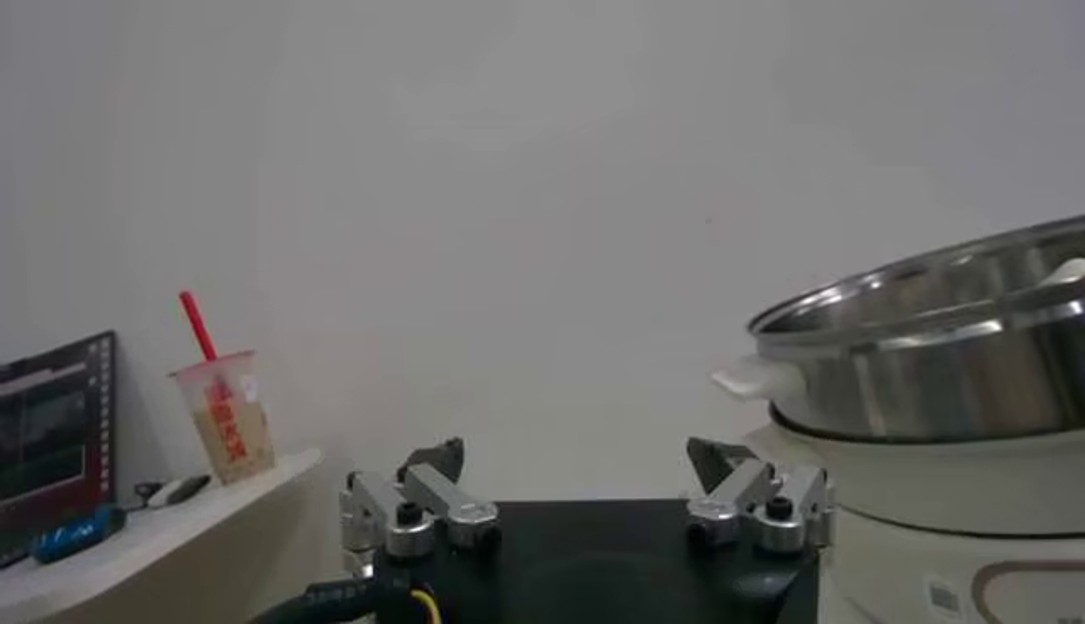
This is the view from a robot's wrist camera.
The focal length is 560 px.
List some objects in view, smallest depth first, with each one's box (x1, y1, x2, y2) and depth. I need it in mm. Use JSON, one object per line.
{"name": "stainless steel pot", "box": [714, 217, 1085, 443], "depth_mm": 289}
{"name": "white electric cooker", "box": [714, 219, 1085, 624], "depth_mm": 308}
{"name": "blue black tool", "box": [31, 504, 127, 563], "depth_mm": 511}
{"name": "plastic drink cup", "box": [171, 351, 275, 483], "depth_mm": 639}
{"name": "red straw", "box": [180, 290, 217, 361], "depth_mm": 661}

